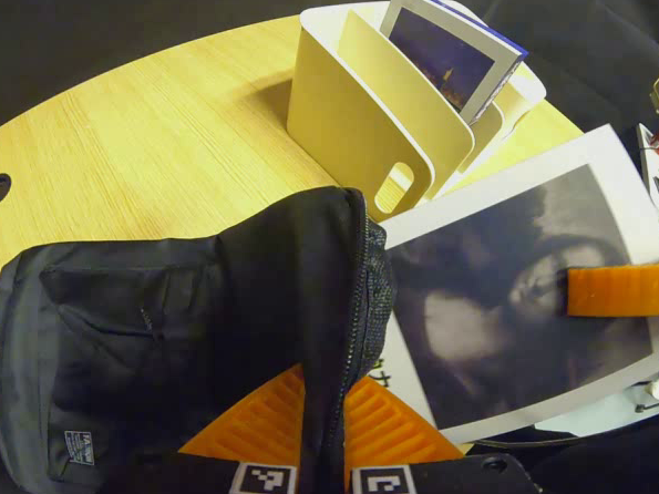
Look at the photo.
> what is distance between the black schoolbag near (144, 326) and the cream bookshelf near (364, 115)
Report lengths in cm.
Approximately 28.8 cm.
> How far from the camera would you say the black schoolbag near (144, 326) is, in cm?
Approximately 26.1 cm.
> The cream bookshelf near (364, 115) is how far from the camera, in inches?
Approximately 12.0 in.
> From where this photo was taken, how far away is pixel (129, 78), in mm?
Approximately 420 mm.
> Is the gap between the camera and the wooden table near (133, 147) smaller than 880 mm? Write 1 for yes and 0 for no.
1
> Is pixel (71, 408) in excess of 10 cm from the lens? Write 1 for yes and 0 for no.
1
